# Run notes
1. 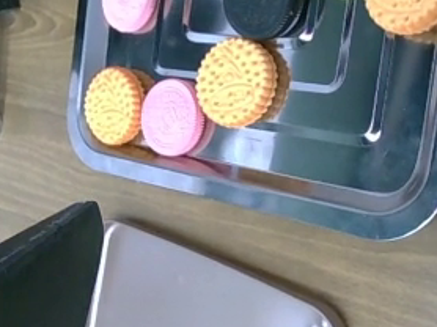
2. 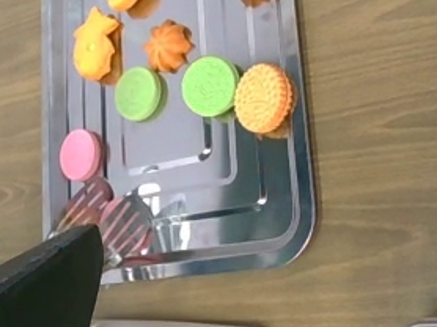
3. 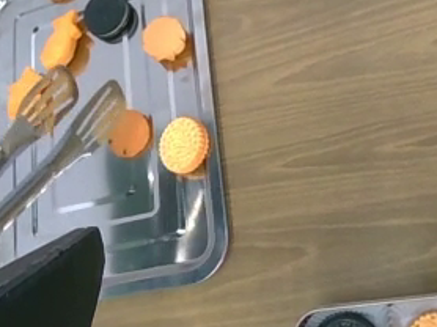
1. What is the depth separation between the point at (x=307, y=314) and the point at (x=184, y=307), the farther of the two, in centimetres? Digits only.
7.8
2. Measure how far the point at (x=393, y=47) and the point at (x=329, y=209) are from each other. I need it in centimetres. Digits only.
14.3
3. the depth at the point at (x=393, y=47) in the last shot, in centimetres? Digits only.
49.2
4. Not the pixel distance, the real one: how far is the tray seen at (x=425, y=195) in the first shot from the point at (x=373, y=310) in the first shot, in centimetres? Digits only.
6.3
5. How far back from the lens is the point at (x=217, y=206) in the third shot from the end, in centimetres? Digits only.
34.5
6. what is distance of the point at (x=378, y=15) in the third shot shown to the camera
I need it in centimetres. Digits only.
50.4
